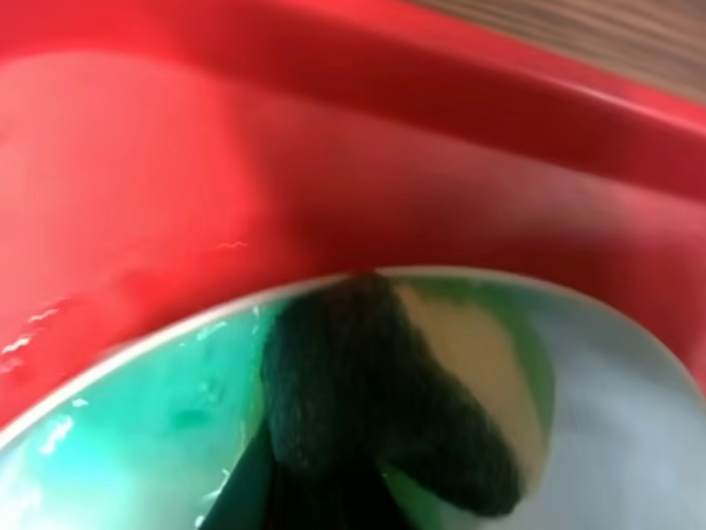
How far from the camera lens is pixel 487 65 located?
90 mm

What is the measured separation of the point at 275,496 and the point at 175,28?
6.7cm

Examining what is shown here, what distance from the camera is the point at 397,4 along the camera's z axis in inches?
3.09

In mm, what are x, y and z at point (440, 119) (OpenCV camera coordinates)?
(15, -26, 97)

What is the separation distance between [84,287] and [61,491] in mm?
36

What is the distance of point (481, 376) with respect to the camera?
11.0 centimetres

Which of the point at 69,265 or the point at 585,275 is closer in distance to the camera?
the point at 69,265

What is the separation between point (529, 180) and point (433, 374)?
4.3 centimetres

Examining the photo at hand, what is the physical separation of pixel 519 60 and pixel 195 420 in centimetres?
8.3

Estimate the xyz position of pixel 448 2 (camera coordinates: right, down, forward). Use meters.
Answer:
(0.017, -0.047, 0.096)

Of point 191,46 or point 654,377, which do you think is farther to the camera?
point 654,377

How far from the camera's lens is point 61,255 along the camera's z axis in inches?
3.24

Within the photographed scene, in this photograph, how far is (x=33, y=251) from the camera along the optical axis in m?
0.08

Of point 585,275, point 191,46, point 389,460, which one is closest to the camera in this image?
point 191,46

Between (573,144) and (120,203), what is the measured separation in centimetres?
8.4

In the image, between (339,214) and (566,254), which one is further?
(566,254)

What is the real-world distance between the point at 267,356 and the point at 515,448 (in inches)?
2.36

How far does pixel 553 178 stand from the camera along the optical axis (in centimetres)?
11.0

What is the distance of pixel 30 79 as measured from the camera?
0.242 feet

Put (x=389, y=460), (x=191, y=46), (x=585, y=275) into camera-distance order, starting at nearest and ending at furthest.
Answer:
(x=191, y=46) → (x=389, y=460) → (x=585, y=275)

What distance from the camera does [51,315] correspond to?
0.277 feet

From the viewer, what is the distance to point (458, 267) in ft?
0.35

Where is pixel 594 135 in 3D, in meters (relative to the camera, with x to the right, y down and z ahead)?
(0.046, -0.025, 0.105)
